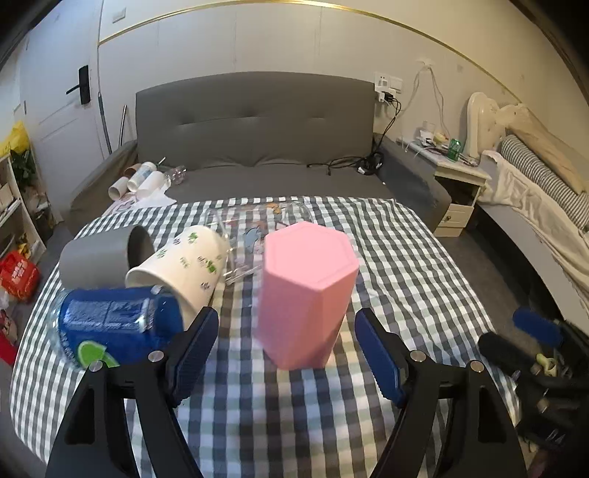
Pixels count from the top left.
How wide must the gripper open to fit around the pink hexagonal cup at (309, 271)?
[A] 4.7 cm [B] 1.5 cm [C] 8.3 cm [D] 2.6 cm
[A] 4.7 cm

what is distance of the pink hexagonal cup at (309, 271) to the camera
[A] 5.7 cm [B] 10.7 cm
[B] 10.7 cm

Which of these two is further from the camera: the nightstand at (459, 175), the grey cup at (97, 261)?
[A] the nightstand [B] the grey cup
[A] the nightstand

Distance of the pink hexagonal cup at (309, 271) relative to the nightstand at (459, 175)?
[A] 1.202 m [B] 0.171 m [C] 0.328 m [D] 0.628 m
[A] 1.202 m

